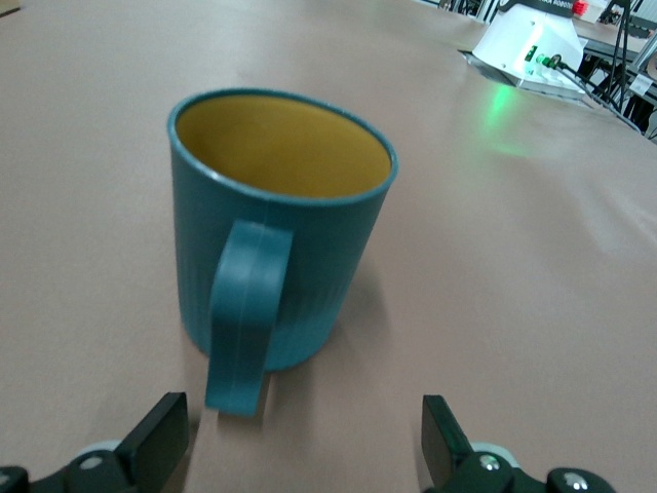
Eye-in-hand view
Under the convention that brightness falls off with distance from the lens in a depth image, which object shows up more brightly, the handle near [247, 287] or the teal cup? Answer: The handle.
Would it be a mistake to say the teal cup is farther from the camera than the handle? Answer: No.
